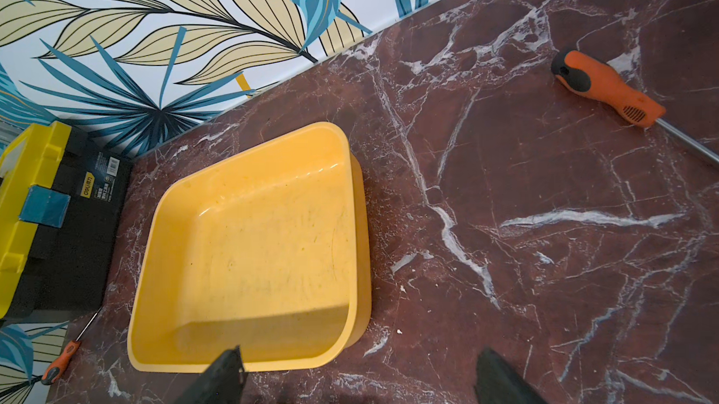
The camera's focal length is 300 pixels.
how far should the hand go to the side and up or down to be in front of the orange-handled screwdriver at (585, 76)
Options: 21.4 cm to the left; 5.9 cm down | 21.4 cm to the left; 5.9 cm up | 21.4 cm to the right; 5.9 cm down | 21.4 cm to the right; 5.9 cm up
21.4 cm to the right; 5.9 cm up
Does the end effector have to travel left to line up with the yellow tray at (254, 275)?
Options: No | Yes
Yes
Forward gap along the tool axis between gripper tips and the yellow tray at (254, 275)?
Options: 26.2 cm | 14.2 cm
26.2 cm
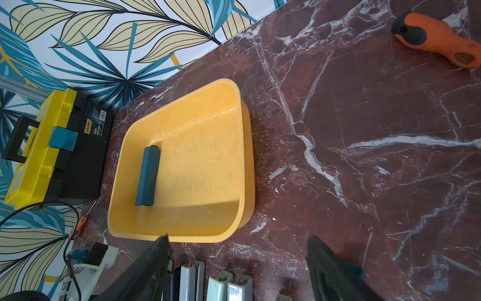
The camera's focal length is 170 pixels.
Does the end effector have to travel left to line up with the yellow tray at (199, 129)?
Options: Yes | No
Yes
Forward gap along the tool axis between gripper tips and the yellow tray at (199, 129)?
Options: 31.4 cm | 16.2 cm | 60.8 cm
31.4 cm
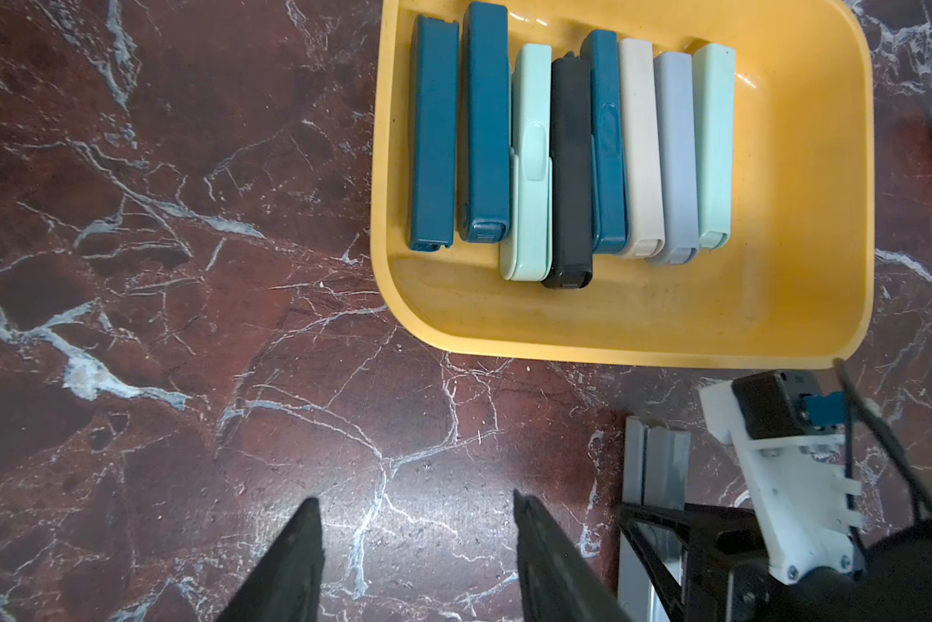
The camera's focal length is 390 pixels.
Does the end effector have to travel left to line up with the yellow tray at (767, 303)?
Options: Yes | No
No
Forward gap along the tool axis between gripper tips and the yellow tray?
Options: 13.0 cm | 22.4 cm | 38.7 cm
22.4 cm
